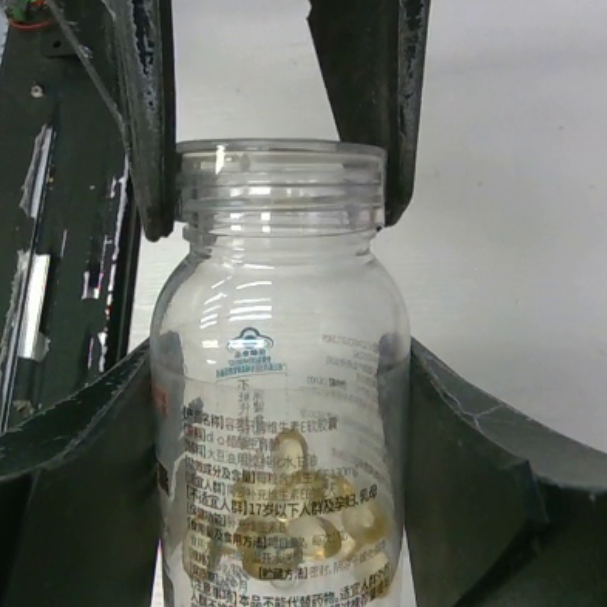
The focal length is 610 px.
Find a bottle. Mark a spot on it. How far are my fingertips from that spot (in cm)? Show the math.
Where the fingertips would meet: pixel (284, 343), depth: about 14.9 cm
Bottle: pixel (280, 326), depth: about 9.9 cm
Ahead = object depth - fingertip depth = 9.9 - 14.9 = -5.0 cm
Right of the fingertips: about 0.0 cm
Down from the fingertips: about -0.8 cm
Distance = sqrt(ahead^2 + right^2 + down^2) = sqrt((-5.0)^2 + 0.0^2 + (-0.8)^2) = 5.1 cm
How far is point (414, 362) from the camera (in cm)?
12.1
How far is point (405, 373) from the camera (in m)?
0.115
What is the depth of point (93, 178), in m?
0.411
